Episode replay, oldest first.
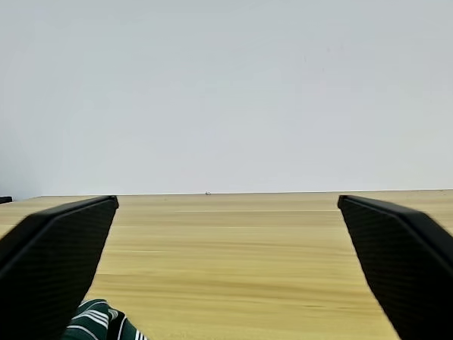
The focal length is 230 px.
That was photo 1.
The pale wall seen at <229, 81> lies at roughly 70.8 cm from the camera.
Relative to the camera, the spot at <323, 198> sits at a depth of 62.5 cm.
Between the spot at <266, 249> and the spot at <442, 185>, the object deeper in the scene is the spot at <442, 185>.
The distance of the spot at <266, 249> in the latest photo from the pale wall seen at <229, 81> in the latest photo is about 53.4 cm.
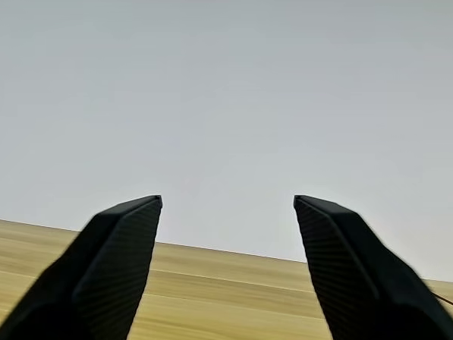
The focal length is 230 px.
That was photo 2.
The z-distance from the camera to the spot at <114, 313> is 6.6 cm.
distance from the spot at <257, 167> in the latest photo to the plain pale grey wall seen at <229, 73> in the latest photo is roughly 30.9 cm
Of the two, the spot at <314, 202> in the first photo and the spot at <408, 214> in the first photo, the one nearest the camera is the spot at <408, 214> in the first photo.
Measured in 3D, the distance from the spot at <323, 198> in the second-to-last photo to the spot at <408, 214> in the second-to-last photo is 60.8 cm.
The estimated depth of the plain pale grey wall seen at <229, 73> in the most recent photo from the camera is 74.7 cm.
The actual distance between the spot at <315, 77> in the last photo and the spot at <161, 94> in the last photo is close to 49.1 cm.
